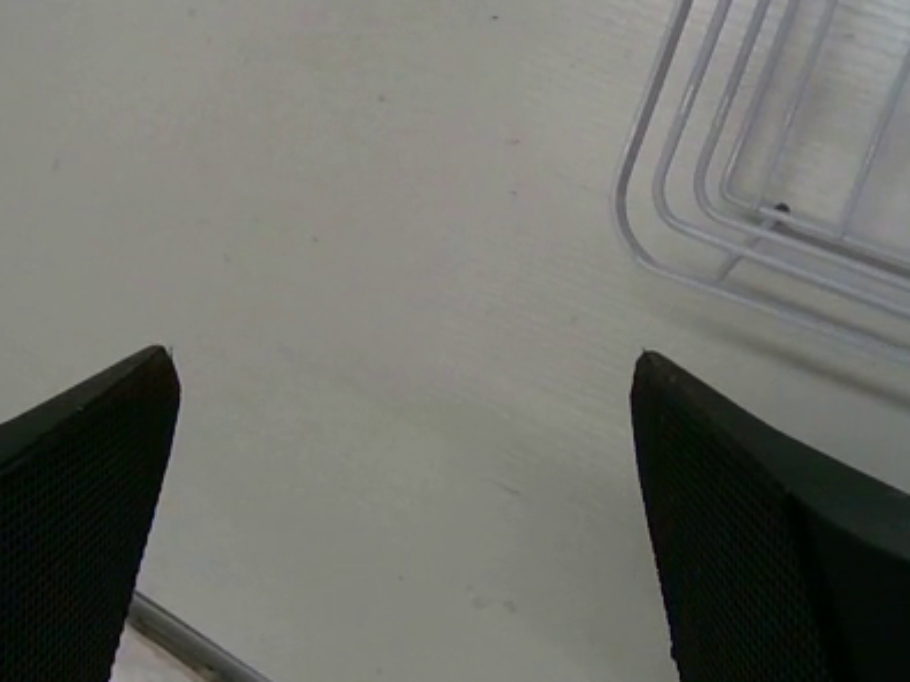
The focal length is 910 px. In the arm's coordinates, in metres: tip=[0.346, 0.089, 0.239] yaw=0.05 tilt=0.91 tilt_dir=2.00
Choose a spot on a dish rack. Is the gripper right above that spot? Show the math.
Dish rack: at (906, 150)
Spot straight below the gripper: (677, 280)
Error right in the image: about 0.079 m
Error up in the image: about 0.048 m
Image right, in the arm's axes = (cos(yaw), sin(yaw)) = (cos(0.05), sin(0.05)) = (0.999, 0.050)
Image up, in the arm's axes = (-sin(yaw), cos(yaw)) = (-0.050, 0.999)
Move = error right * image right + error up * image up = 0.079 * (0.999, 0.050) + 0.048 * (-0.050, 0.999) = (0.077, 0.052) m
Goal = tip + move = (0.346, 0.089) + (0.077, 0.052) = (0.423, 0.141) m
Distance to move = sqrt(0.077^2 + 0.052^2) = 0.093 m
Lined up (within 0.02 m)? 0.093 >= 0.02, so no
